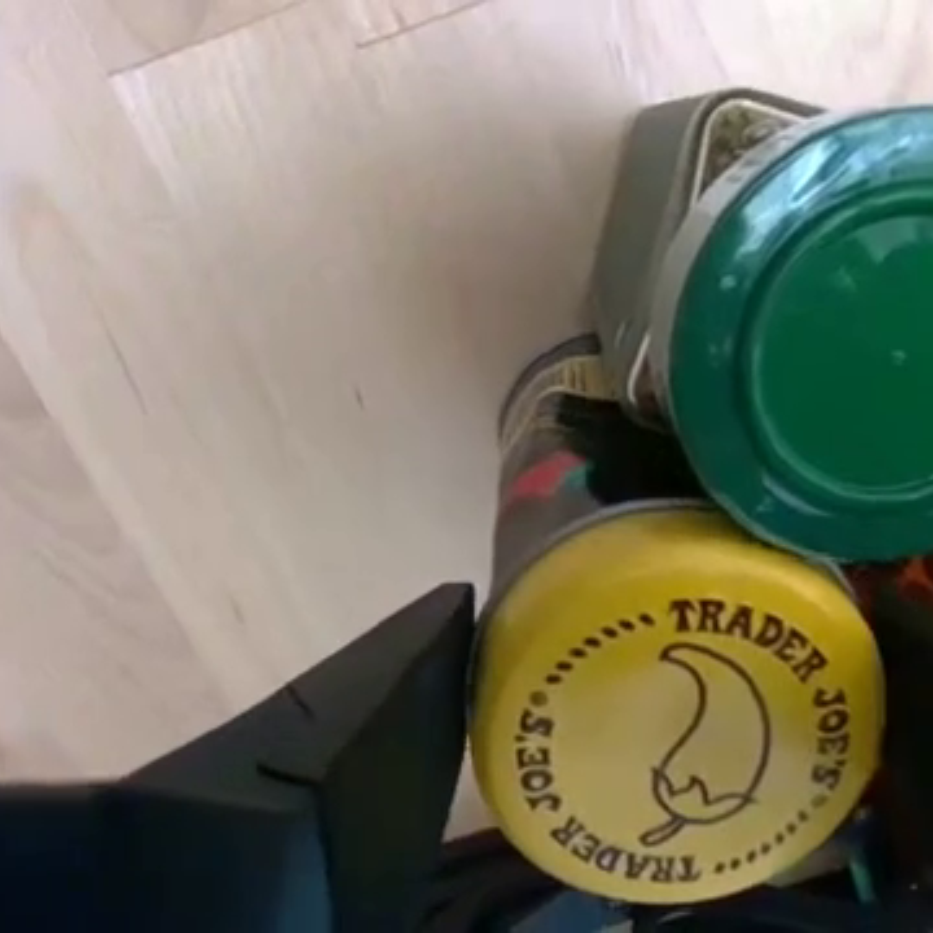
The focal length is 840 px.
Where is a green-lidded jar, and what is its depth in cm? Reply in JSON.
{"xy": [859, 286], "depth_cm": 7.6}
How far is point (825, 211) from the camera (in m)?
0.07
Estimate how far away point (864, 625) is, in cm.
9.2
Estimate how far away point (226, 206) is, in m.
0.17
